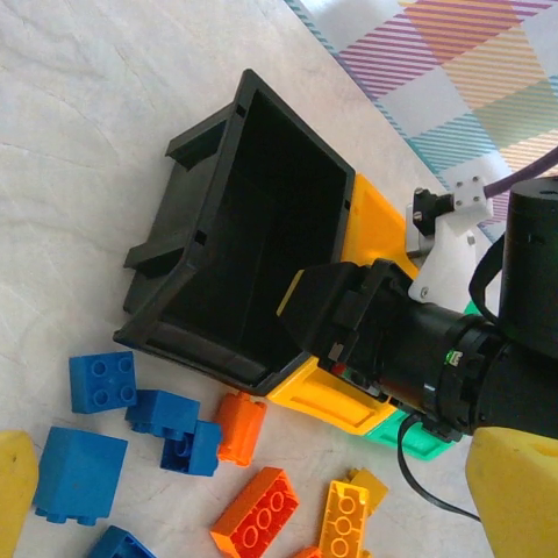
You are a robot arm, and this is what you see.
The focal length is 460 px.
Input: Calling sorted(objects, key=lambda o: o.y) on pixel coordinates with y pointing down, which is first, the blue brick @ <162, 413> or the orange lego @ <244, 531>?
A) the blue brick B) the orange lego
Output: A
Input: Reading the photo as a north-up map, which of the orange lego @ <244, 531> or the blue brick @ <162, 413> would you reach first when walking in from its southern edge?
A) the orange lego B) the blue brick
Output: A
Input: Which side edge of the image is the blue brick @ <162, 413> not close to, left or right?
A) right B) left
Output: A
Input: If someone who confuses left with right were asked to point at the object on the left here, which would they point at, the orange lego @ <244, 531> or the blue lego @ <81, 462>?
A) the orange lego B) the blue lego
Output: A
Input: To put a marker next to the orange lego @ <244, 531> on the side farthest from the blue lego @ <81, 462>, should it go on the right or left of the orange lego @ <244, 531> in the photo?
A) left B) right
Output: B
